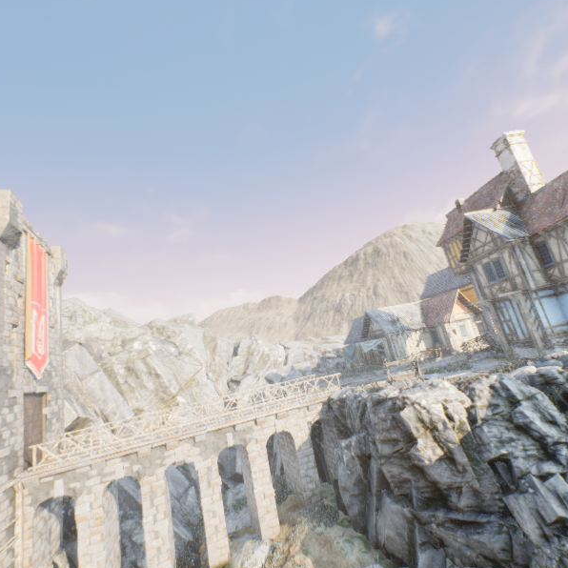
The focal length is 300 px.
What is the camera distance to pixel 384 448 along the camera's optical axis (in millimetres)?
14574

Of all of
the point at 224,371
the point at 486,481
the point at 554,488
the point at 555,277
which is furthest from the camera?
the point at 224,371

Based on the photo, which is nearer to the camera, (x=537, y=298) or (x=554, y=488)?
(x=554, y=488)

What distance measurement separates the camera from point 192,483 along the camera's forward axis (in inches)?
1066

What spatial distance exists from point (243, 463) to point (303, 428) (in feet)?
16.5

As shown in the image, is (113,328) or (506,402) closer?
(506,402)

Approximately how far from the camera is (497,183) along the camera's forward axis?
23000 millimetres

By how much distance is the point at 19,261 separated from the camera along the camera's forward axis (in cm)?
1772

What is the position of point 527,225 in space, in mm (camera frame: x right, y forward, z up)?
(14980, 18977, 3575)

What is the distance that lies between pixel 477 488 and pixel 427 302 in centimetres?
2598

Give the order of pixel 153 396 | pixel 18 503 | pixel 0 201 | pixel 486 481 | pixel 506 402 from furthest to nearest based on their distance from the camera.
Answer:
pixel 153 396 → pixel 0 201 → pixel 18 503 → pixel 506 402 → pixel 486 481

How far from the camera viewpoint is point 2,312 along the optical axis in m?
15.3

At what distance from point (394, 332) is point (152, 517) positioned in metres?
25.1

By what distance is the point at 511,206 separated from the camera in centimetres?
2155

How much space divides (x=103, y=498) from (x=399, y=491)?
1512 centimetres

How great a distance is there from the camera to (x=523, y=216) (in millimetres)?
19905

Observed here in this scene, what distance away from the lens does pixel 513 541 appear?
10648 millimetres

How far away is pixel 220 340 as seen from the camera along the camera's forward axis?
44952 mm

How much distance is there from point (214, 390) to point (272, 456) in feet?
35.4

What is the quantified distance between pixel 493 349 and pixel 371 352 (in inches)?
512

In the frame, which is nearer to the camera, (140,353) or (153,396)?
(153,396)

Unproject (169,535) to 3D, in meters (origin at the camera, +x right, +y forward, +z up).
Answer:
(-6.30, 16.62, -13.77)

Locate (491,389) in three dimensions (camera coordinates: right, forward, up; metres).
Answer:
(8.84, 13.14, -4.52)
